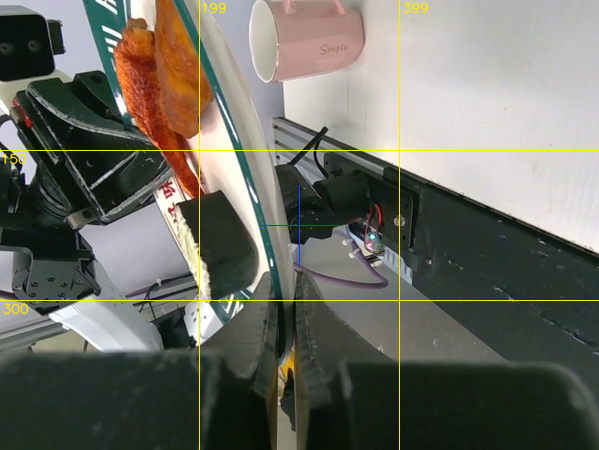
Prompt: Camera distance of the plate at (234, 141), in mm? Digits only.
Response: 103

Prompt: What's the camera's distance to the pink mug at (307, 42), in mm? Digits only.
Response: 409

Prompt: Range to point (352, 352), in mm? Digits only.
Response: 76

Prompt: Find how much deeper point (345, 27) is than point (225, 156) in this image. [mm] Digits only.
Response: 250

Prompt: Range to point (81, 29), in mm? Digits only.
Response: 588

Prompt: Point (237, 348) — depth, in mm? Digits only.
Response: 78

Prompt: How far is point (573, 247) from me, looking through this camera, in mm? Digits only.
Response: 293

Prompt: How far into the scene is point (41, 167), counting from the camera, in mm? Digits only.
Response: 273

